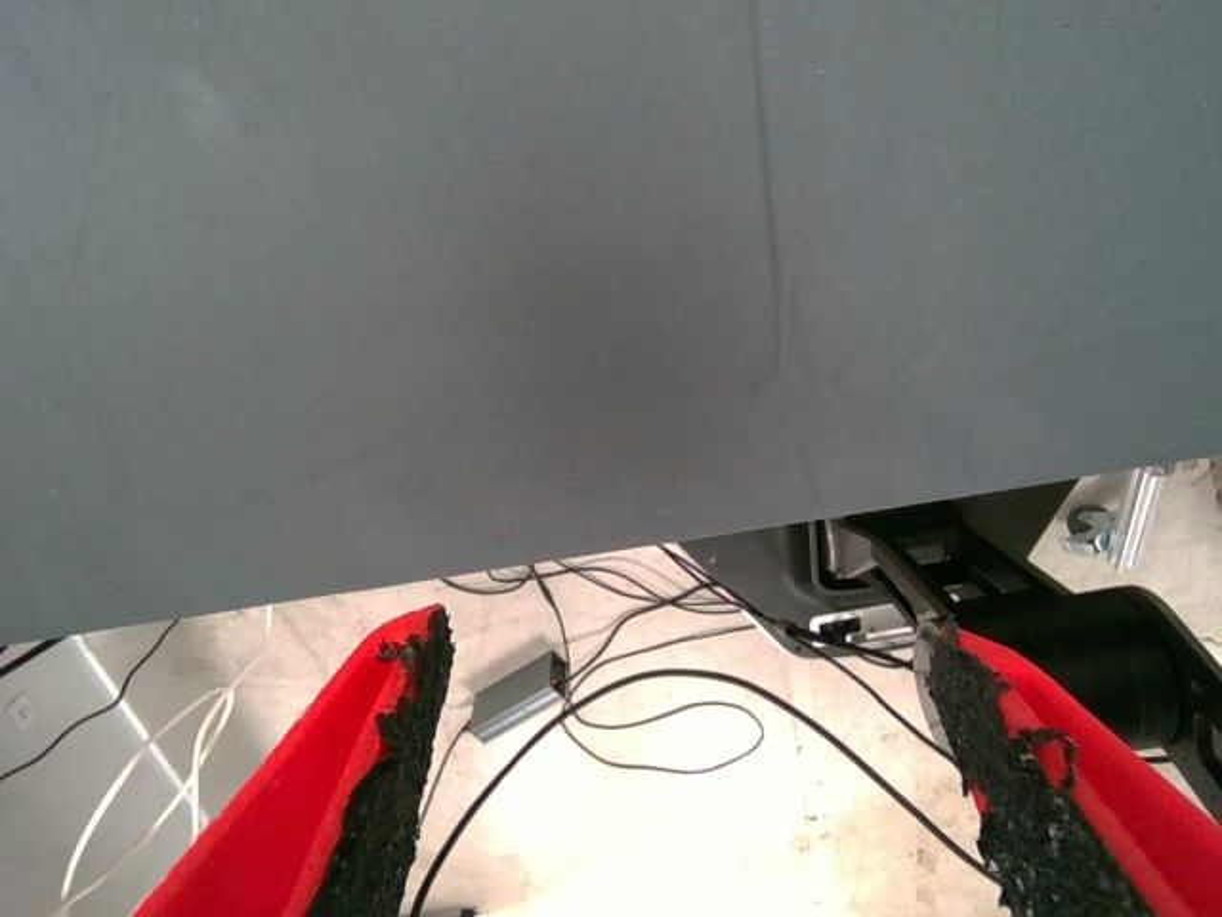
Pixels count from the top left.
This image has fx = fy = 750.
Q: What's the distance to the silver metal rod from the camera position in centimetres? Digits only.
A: 130
